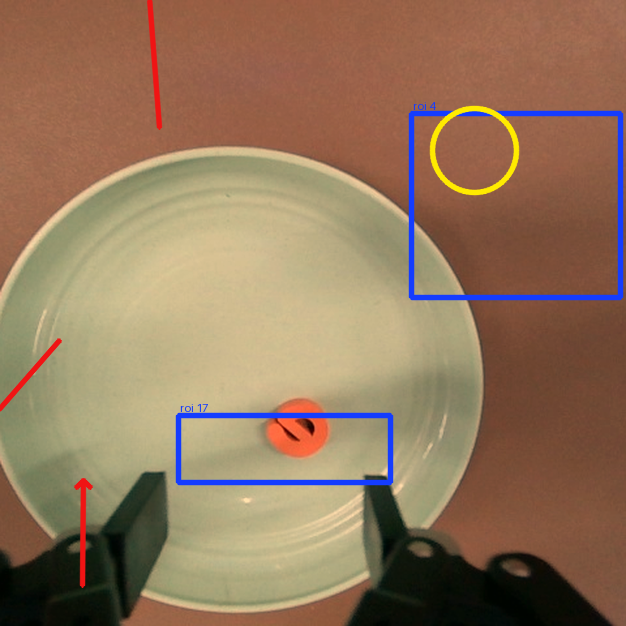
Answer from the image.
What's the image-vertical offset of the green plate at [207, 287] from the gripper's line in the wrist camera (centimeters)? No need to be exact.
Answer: Up 7 centimeters.
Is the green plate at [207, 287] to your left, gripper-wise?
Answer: Yes.
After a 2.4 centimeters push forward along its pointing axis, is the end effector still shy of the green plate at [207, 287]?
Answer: Yes.
